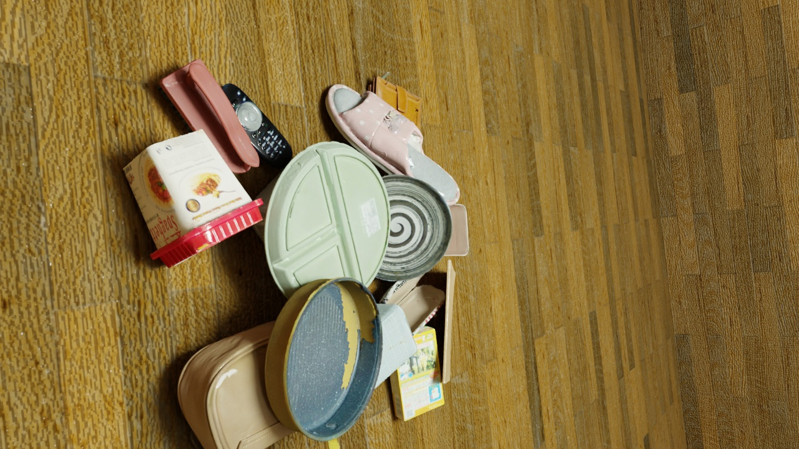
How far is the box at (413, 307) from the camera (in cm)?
97.7
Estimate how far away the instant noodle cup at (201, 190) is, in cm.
65.4
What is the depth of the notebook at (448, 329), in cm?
104.8
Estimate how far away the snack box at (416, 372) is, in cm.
97.4
